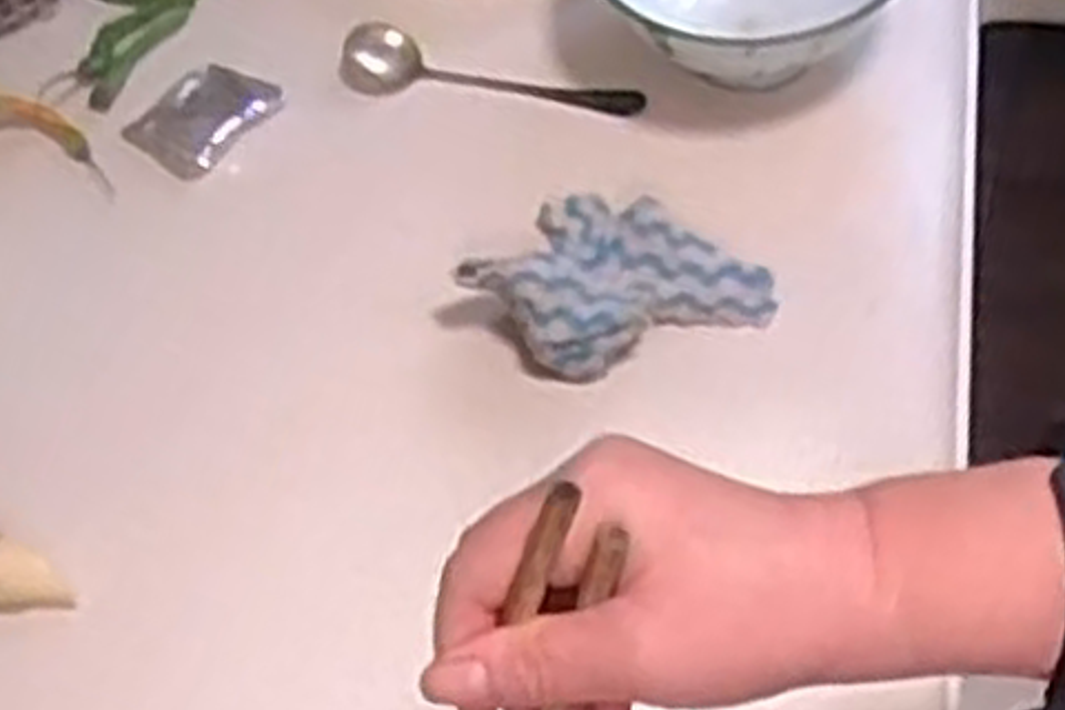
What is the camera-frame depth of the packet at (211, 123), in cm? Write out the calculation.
Edge pixels: (157, 164), (257, 76)
Physical span across the view ~ 6.7 cm
Span in the image = sqrt((257 - 157)**2 + (164 - 76)**2) = 133 px
Focal length ~ 1580 px
Depth = focal length * physical span / span in the image = 1580 * 6.7 / 133 = 79.6 cm
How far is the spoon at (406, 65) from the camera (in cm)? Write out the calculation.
Edge pixels: (340, 63), (641, 92)
Physical span across the view ~ 15.3 cm
Span in the image = sqrt((641 - 340)**2 + (92 - 63)**2) = 302 px
Depth = focal length * physical span / span in the image = 1580 * 15.3 / 302 = 80.0 cm
